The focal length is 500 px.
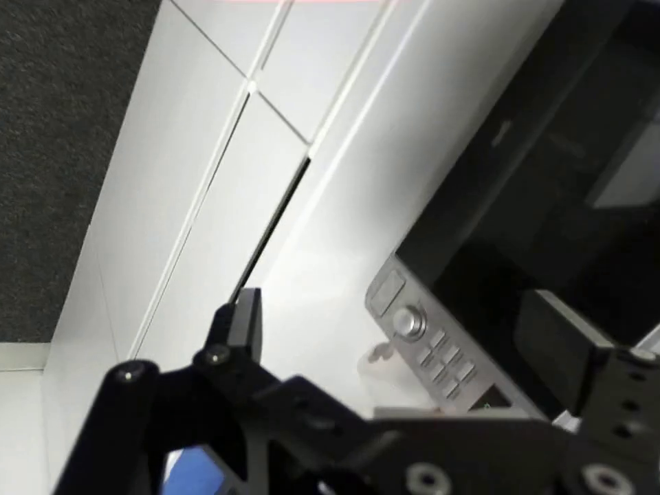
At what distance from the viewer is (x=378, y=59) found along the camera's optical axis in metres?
0.458

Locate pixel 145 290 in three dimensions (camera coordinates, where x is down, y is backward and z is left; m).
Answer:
(0.075, -0.866, 0.324)

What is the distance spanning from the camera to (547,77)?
48.9cm

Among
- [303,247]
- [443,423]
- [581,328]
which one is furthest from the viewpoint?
[303,247]

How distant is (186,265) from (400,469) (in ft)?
2.268

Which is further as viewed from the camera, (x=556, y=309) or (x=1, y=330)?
(x=1, y=330)

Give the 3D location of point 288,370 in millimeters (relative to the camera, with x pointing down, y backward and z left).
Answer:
(164, -670, 56)

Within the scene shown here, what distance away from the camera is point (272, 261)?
0.535m

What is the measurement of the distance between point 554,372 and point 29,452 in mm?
1583

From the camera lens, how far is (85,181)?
1.388m

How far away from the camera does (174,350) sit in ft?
2.338

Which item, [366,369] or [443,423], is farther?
[366,369]

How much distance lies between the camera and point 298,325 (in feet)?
2.014

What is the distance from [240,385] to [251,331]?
0.025 m

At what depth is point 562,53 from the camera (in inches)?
19.03

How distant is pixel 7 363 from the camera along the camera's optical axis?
5.122 feet

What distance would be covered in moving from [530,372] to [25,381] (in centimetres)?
159.7

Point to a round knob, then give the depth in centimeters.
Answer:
(409, 322), 54.1 centimeters
